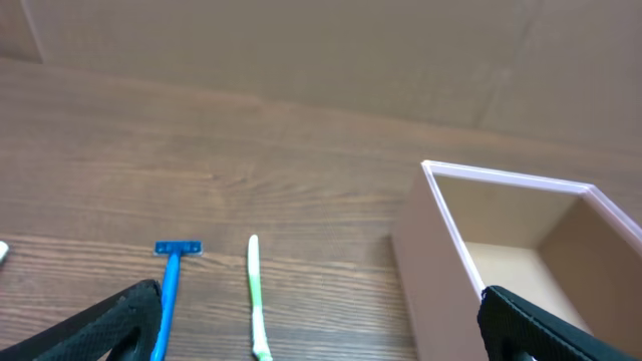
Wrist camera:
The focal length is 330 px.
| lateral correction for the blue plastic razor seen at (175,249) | left |
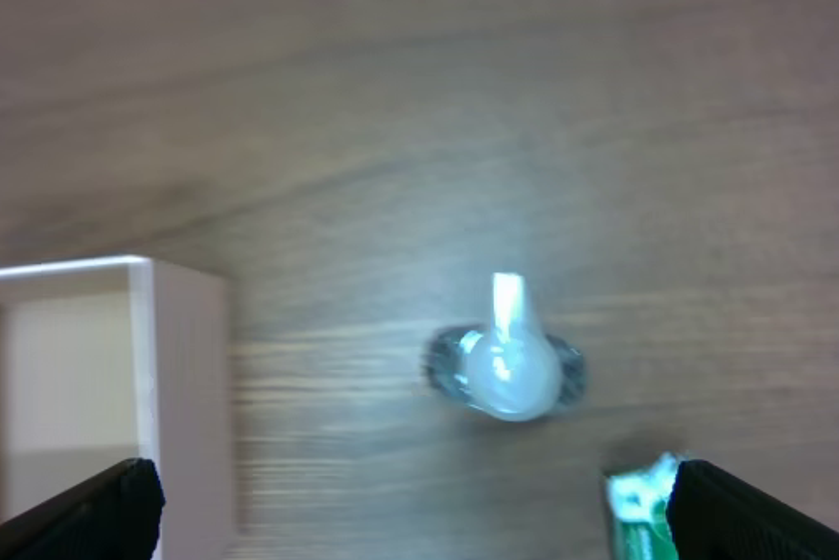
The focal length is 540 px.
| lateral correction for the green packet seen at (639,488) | right |
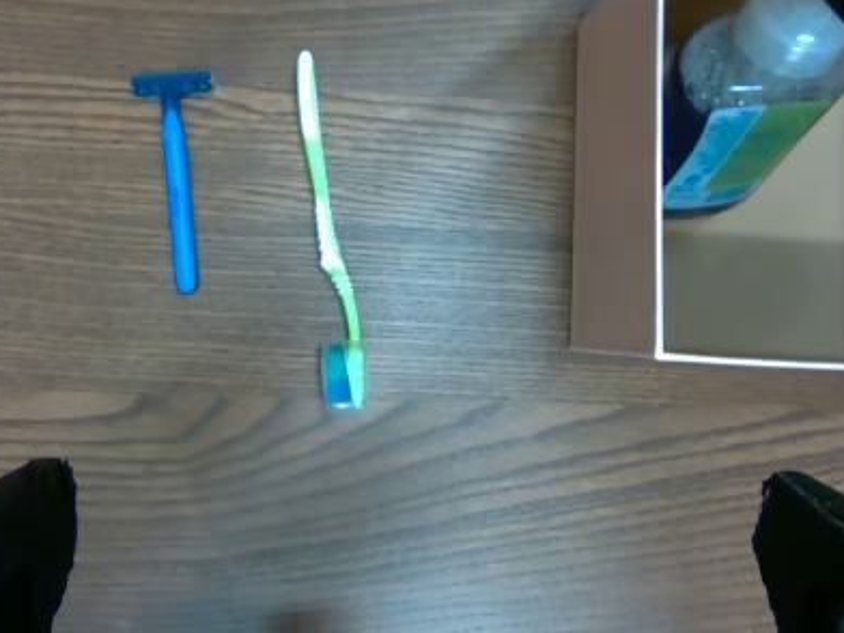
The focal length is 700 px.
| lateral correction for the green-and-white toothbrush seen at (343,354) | left |
